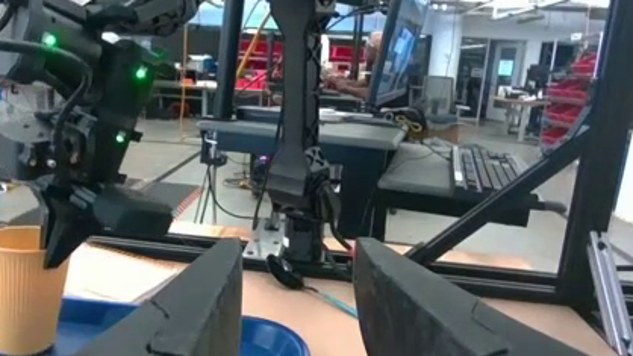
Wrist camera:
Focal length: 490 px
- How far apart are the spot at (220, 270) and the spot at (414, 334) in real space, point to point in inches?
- 1.3 inches
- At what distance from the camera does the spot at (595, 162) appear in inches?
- 24.9 inches
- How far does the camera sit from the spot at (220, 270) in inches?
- 3.3 inches
